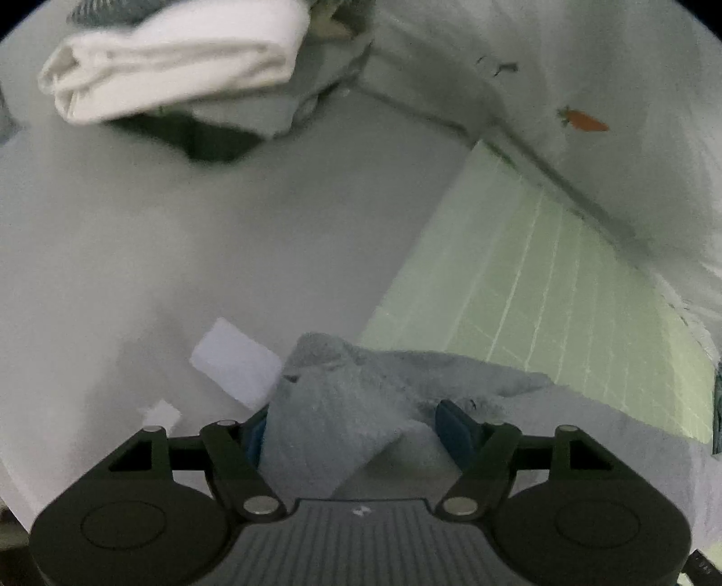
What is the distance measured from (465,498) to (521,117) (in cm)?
45.7

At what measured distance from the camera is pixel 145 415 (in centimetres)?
17.5

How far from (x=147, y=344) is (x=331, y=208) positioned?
185 mm

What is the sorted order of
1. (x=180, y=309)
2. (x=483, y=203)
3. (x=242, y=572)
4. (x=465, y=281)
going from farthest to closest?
(x=483, y=203) → (x=465, y=281) → (x=180, y=309) → (x=242, y=572)

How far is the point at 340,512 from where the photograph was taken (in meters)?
0.058

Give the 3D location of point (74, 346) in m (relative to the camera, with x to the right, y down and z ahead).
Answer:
(-0.206, 0.015, 0.174)

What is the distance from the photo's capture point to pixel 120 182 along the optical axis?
0.235m

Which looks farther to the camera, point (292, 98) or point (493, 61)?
point (493, 61)

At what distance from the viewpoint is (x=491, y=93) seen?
332 millimetres

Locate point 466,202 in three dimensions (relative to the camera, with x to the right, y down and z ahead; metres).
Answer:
(0.112, -0.132, 0.331)

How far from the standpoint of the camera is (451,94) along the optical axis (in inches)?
14.36

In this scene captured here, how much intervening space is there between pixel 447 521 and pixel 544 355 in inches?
10.58

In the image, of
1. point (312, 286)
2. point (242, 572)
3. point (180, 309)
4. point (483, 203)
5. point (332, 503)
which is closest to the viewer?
point (242, 572)

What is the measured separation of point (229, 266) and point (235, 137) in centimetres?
13.0

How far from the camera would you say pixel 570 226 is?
15.26 inches

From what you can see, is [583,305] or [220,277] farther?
[583,305]

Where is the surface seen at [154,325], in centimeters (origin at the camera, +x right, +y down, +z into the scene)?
(-14.3, 0.0, 20.0)

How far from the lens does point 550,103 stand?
0.299 metres

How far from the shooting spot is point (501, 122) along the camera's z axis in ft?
1.208

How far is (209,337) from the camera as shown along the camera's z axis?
0.682 ft

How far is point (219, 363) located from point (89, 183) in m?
0.243

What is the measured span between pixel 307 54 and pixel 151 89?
171 millimetres

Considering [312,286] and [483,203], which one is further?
[483,203]
